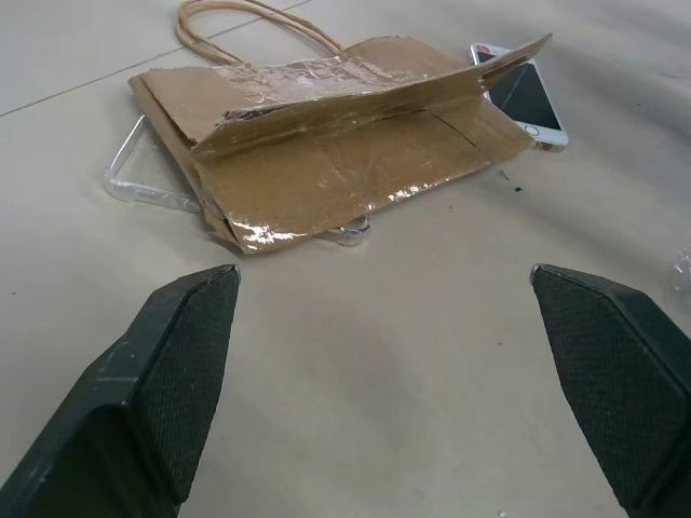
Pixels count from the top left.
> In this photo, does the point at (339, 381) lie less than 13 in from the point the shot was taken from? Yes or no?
yes
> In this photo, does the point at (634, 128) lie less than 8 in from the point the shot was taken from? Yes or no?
no
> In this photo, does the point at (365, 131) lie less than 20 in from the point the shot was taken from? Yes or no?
yes
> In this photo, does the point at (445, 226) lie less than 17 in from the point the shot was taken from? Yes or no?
yes
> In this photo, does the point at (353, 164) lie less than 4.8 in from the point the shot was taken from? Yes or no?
no
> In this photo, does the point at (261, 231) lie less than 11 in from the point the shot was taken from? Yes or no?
yes
